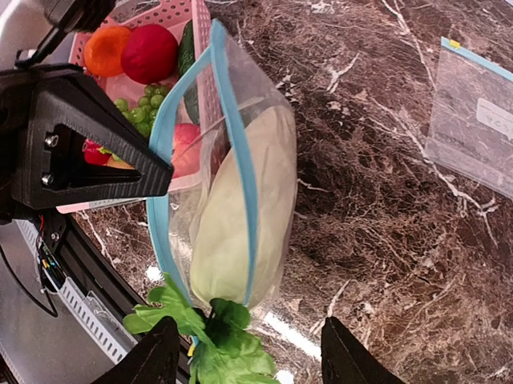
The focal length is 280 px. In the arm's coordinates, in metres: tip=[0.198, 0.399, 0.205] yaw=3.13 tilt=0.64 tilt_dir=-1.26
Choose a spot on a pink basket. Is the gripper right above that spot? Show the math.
Pink basket: at (171, 14)
Where the gripper would land: (293, 268)
Offset right in the picture ≈ -0.153 m
Offset up in the picture ≈ 0.348 m
Picture right, in the arm's axes = (cos(yaw), sin(yaw)) = (cos(3.13), sin(3.13)) = (-1.000, 0.012)
Picture up, in the arm's axes = (-sin(yaw), cos(yaw)) = (-0.012, -1.000)
Move = offset right × picture right + offset up × picture up = -0.153 × (-1.000, 0.012) + 0.348 × (-0.012, -1.000) = (0.149, -0.350) m
Goal = tip + move = (0.198, 0.399) + (0.149, -0.350) = (0.347, 0.049) m
Distance to move = √(0.149² + (-0.350)²) = 0.380 m
Lined up (within 0.02 m)? 0.380 ≥ 0.02, so no
